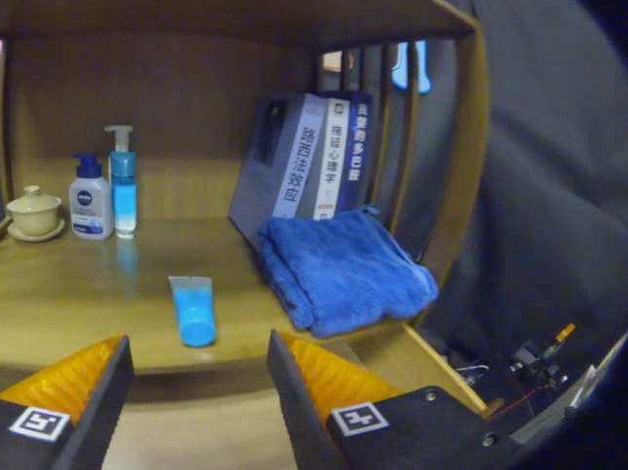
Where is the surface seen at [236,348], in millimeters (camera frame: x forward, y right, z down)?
(256, -61, 114)

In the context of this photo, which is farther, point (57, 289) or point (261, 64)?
point (261, 64)

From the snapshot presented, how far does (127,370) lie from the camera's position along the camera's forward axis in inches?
4.30

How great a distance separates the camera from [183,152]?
0.468 m

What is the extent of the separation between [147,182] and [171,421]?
40.8 cm

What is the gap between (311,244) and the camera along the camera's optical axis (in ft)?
1.144

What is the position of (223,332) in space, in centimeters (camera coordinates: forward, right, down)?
(27.1, -7.7, 10.4)

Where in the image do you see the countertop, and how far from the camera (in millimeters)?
(59, 294), 243 millimeters

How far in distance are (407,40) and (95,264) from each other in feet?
1.756

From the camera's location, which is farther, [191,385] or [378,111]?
[378,111]

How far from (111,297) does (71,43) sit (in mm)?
440

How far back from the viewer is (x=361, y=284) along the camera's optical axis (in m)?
0.302

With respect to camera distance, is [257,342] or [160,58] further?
[160,58]

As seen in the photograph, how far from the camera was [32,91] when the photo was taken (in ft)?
0.935

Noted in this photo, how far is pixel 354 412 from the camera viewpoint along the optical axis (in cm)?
7.7

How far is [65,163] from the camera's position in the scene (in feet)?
1.199

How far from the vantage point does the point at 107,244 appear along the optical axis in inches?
14.38

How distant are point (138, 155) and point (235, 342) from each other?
1.207 ft
